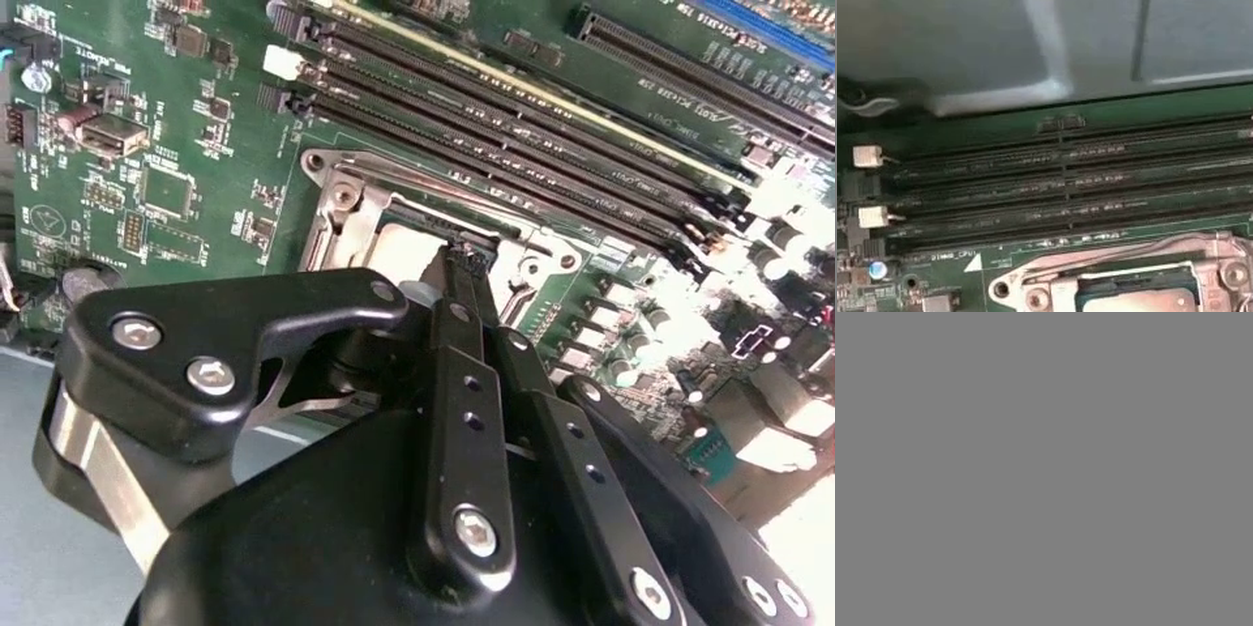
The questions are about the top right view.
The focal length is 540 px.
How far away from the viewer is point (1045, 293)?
0.18 metres

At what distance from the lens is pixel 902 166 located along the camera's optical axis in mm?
199

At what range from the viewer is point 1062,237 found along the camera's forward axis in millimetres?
191

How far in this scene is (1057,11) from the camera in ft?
0.43

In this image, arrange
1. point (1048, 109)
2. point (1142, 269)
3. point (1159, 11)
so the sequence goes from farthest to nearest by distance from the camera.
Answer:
point (1048, 109) > point (1142, 269) > point (1159, 11)

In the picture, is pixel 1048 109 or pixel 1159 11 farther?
pixel 1048 109

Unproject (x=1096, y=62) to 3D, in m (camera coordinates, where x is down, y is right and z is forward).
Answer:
(-0.028, 0.016, 0.166)

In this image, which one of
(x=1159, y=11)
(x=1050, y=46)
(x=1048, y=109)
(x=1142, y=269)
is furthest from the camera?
(x=1048, y=109)

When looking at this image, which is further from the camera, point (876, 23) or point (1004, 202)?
point (1004, 202)

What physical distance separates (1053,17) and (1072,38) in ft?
0.04

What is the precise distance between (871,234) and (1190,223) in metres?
0.11

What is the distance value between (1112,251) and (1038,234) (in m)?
0.03

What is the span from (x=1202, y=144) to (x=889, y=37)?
107 mm

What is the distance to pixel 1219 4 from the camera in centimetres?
13.2

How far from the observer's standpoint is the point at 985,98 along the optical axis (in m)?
0.20

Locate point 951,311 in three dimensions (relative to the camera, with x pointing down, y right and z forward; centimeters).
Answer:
(5.3, -3.2, 18.5)

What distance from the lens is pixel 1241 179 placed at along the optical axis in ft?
0.60

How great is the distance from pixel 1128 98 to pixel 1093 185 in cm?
3.5

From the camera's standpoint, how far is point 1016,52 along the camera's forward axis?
16.2cm

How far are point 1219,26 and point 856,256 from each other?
0.15 meters

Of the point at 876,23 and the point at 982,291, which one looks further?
the point at 982,291

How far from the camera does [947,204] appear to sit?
0.647 feet

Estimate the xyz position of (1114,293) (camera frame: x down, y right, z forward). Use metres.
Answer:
(0.047, 0.024, 0.179)
